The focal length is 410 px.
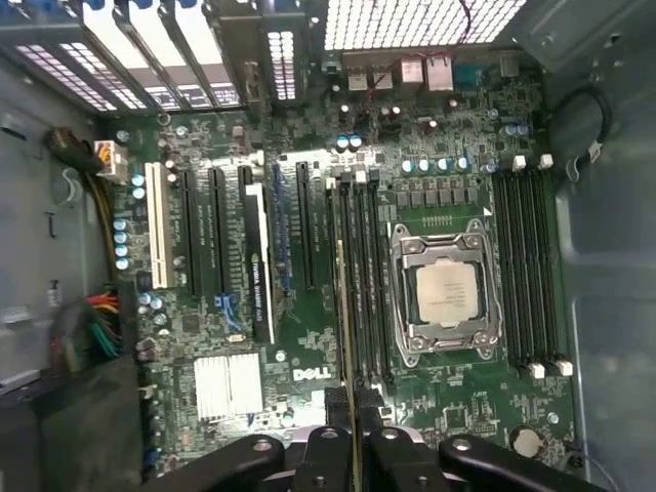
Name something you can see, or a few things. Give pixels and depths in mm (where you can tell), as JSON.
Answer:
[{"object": "white end clips", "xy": [566, 368], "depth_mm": 280}, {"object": "stick", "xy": [345, 319]}, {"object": "socket", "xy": [443, 292], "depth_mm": 288}]

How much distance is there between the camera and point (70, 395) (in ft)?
0.629

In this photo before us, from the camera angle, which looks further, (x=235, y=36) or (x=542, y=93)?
(x=542, y=93)

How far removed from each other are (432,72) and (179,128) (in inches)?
7.08

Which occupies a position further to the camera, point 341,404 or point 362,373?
point 362,373

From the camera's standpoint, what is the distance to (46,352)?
212mm

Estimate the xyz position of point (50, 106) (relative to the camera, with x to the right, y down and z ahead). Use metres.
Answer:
(-0.161, -0.084, 0.233)

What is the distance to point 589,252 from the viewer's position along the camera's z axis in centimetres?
27.6

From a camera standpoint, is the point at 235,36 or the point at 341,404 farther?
the point at 235,36

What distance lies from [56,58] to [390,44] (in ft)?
0.622

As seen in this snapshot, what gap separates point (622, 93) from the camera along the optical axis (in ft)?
0.768

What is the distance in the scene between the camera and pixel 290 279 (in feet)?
0.955

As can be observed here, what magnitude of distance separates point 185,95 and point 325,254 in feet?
0.467

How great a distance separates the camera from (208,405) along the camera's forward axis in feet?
0.906

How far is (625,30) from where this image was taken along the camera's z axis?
0.687ft

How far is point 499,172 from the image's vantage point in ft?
0.970

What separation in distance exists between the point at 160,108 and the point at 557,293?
1.036 feet

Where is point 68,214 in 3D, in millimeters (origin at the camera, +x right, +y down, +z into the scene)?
(-157, -22, 243)
